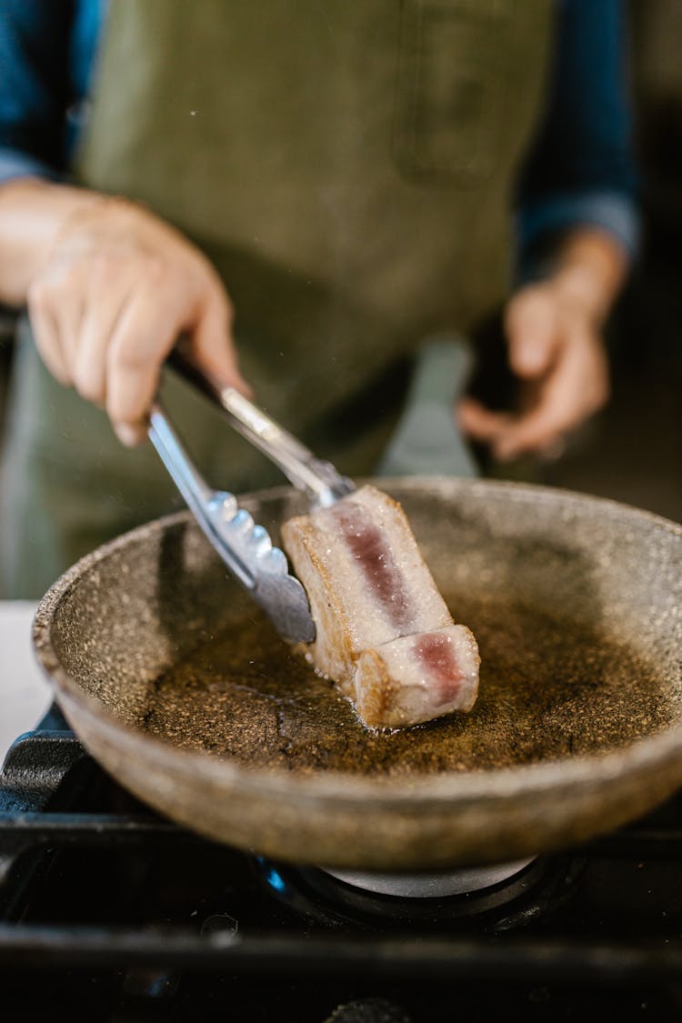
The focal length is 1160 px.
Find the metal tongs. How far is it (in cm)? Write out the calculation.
Location: (236, 520)
Endpoints: (179, 348), (308, 640)
Size in pixels = √((308 - 179)² + (640 - 348)²) = 319 px
Real size ≈ 14.6 cm
Depth = focal length × real size / size in pixels = 1160 × 14.6 / 319 = 53.1 cm
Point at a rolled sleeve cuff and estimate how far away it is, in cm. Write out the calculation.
Location: (577, 215)
Endpoints: (518, 221), (639, 217)
Size in pixels = √((639 - 518)² + (221 - 217)²) = 121 px
Real size ≈ 9.2 cm
Depth = focal length × real size / size in pixels = 1160 × 9.2 / 121 = 88.2 cm
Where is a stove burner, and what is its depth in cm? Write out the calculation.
Location: (426, 893)
Endpoints: (275, 897), (569, 893)
Size in pixels = √((569 - 275)² + (897 - 893)²) = 294 px
Real size ≈ 11.5 cm
Depth = focal length × real size / size in pixels = 1160 × 11.5 / 294 = 45.4 cm
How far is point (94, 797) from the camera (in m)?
0.481
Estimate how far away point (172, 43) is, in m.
0.655
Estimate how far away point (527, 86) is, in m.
0.747
